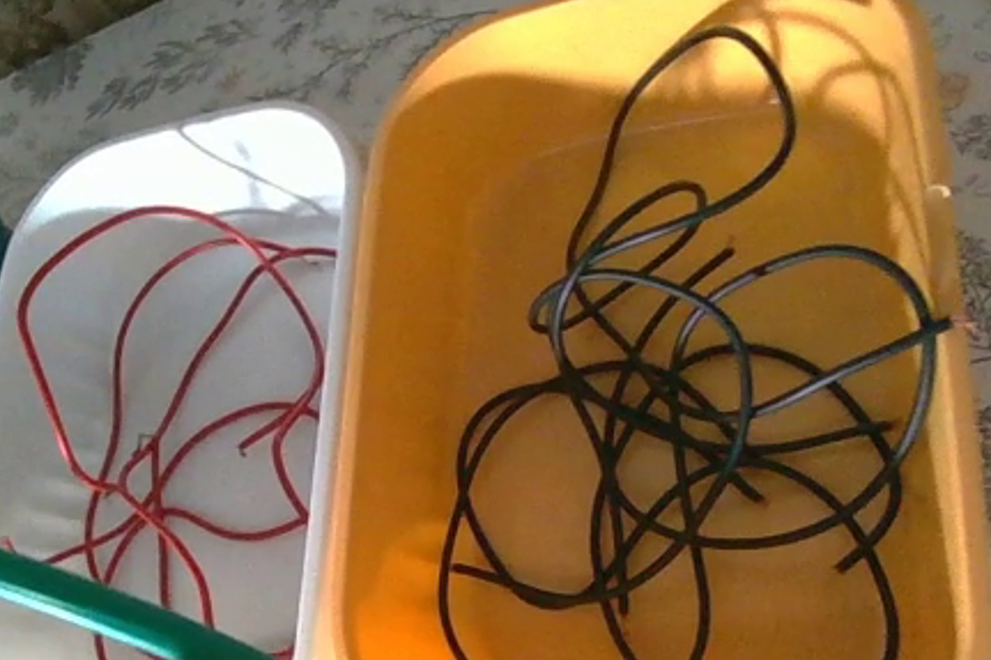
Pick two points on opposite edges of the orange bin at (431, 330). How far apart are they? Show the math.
True span ≈ 16.5 cm
Opposite edges: (352, 352), (971, 407)
Span in the image = √((971 − 352)² + (407 − 352)²) = 621 px
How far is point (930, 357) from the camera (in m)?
0.214
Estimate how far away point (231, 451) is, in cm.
36.9
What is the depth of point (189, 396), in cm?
38.6
